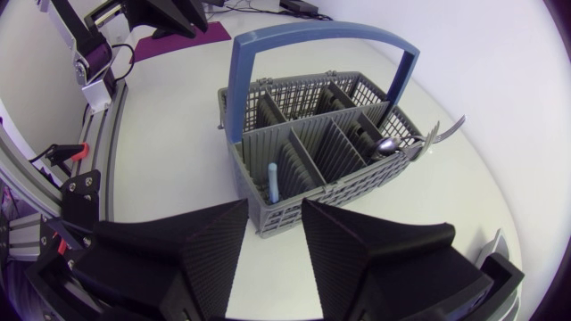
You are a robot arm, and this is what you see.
Question: The spot at 219,93 and the spoon at 388,145: which of them is farther from the lens? Reply in plain English.
Answer: Probably the spot at 219,93.

Question: Please determine whether the spot at 413,84 is closer to the camera than the spot at 412,165. True or false?
Answer: False

Question: Work out how far the spot at 359,69 is from the camera's viewpoint. Reply in plain English.
Answer: Maybe 544mm.

